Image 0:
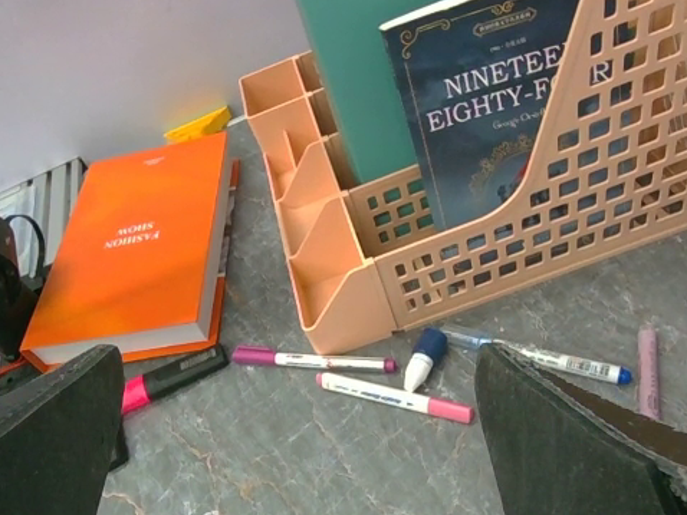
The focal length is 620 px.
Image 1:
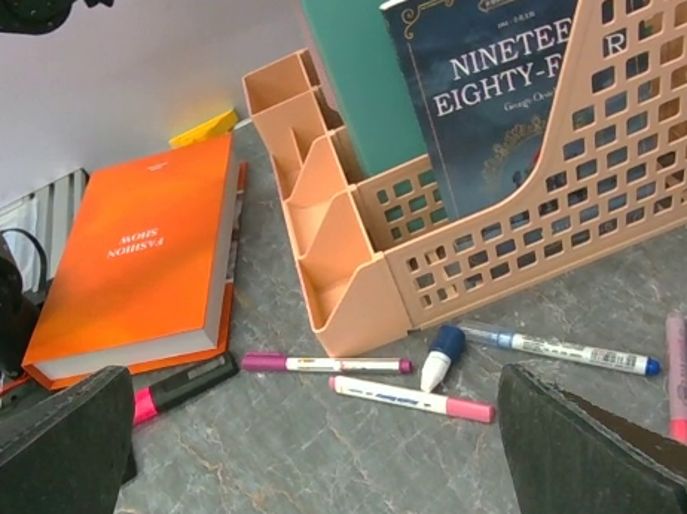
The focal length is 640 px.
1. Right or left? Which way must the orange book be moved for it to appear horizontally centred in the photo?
right
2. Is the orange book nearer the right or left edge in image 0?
left
